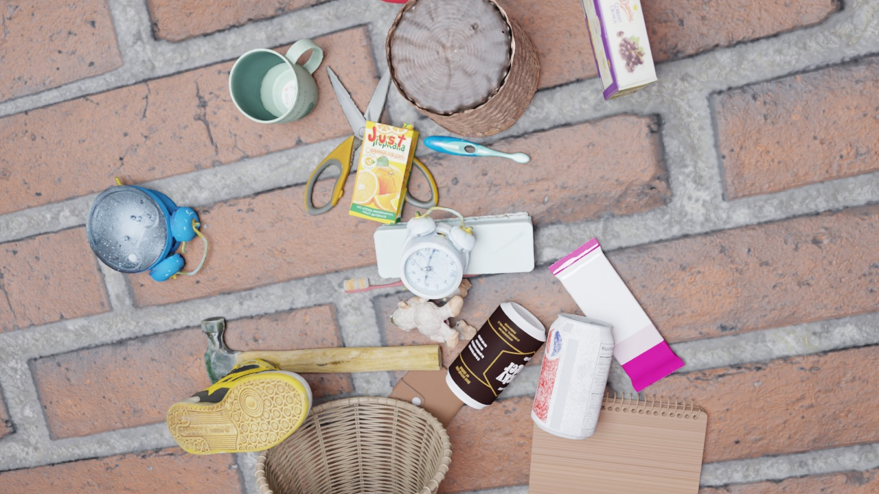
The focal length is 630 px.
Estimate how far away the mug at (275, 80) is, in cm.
76.1
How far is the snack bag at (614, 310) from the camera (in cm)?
78.8
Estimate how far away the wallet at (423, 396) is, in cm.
84.8
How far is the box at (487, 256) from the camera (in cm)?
78.9
